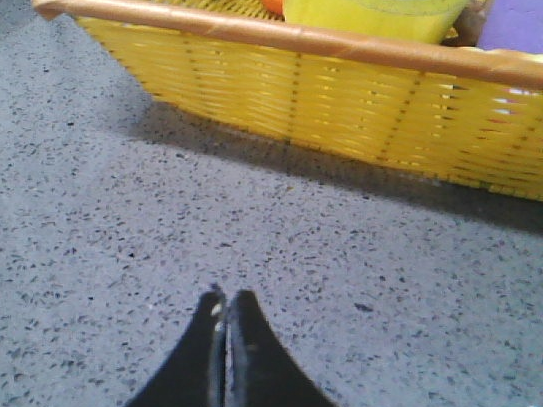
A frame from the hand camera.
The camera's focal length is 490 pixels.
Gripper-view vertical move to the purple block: up
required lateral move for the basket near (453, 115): right
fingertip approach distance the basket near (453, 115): 85 mm
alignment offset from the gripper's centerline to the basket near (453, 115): 86 mm right / 33 mm up
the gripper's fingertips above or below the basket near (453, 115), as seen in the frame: below
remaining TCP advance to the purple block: 203 mm
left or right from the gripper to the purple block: right
